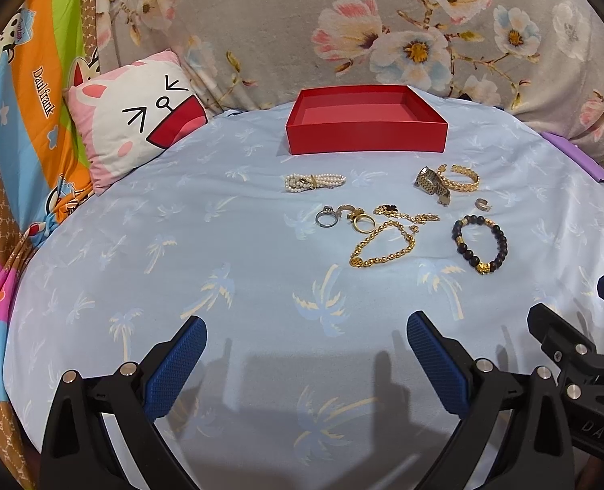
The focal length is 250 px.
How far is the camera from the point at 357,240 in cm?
20.2

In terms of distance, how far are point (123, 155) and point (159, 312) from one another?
1.505 ft

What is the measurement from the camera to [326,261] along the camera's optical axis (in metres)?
0.189

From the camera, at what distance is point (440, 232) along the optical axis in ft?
0.636

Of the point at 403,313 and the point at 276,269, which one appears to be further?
the point at 276,269

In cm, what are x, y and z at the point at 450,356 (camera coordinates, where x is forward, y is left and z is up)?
(7.0, -5.3, -4.0)

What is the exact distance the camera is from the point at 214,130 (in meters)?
0.510

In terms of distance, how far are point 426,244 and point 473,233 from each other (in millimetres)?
55

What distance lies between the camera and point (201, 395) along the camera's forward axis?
0.397 feet

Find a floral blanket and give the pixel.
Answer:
(385, 34)

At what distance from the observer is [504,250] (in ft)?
0.526

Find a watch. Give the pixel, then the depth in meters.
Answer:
[432, 184], 0.235 meters

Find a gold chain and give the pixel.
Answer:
[383, 245]

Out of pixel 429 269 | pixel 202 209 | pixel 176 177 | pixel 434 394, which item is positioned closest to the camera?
pixel 434 394

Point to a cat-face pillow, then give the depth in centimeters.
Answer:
(132, 111), 40.9 centimeters

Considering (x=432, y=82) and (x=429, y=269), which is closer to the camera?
(x=429, y=269)

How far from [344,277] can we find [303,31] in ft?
1.976

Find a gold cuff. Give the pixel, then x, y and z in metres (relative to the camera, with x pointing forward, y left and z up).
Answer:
(460, 178), at (0.259, -0.200, 0.084)

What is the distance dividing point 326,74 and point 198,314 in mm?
632

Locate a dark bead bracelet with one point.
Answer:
[480, 243]

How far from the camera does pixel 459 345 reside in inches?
2.95

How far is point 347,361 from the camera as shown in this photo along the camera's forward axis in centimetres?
12.9

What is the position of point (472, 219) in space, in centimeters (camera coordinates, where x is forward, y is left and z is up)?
(19.6, -16.3, 2.4)
